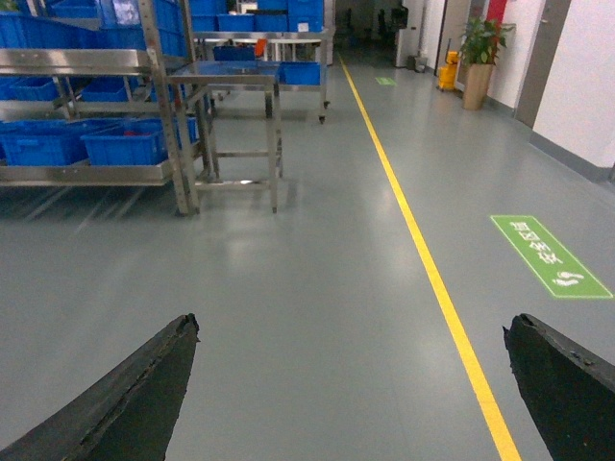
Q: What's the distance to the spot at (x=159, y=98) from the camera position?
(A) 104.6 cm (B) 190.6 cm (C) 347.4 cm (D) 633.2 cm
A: B
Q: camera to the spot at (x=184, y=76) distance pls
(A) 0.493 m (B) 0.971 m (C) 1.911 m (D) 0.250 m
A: C
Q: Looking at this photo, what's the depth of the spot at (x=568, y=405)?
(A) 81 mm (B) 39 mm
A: A
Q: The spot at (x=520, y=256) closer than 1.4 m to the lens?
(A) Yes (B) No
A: B
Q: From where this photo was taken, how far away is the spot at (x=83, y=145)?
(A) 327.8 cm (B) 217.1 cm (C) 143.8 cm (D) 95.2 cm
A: B
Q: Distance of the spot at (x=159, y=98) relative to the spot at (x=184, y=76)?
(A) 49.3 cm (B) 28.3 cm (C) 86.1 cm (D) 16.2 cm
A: D
